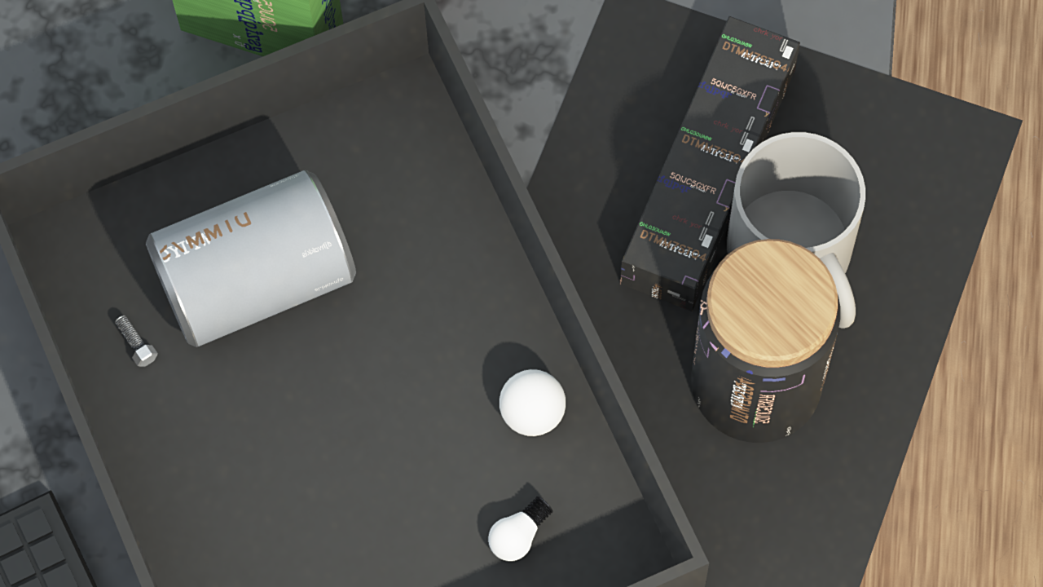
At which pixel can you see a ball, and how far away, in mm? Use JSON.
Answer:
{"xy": [532, 403], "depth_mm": 1702}

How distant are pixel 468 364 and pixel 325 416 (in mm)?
92

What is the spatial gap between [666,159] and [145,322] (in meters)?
0.34

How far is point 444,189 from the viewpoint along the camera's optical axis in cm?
179.4

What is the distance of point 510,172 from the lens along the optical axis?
1.72m

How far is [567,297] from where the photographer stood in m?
1.69

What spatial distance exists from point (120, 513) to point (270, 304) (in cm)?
16.1

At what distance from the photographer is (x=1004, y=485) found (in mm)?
2403

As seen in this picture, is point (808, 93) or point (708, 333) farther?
point (808, 93)

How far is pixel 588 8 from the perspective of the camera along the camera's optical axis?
6.042 feet

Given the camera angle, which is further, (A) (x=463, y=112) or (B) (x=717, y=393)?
(A) (x=463, y=112)

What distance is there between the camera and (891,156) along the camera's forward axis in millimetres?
1802

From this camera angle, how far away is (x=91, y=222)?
70.42 inches

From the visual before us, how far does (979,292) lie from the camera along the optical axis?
2.46 m

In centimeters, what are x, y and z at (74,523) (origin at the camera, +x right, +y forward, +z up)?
(-26.9, 172.3, -13.8)

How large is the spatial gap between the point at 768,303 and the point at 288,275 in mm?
296

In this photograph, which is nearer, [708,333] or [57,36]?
[708,333]

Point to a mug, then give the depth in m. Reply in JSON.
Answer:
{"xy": [802, 203], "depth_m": 1.787}

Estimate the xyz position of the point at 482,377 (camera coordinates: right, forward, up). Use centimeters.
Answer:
(-2.4, 174.9, -5.1)
